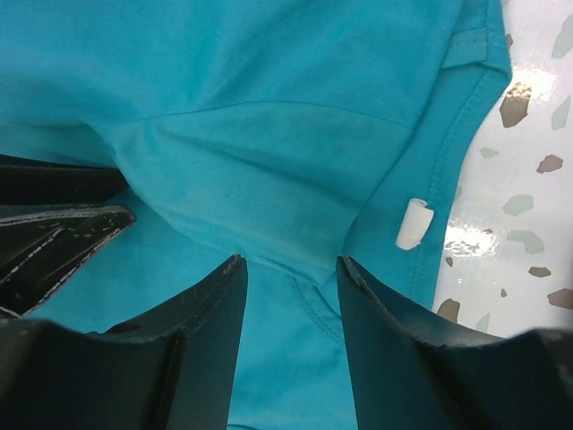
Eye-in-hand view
If this photo were printed and then turned round through a full circle, which side would the small white tag at (418, 217) be on, right or left?
A: right
B: left
A
Using clock directions with 12 straight ahead, is the small white tag at (418, 217) nearer 3 o'clock or 9 o'clock for someone behind the camera facing the same way?
A: 9 o'clock
B: 3 o'clock
B
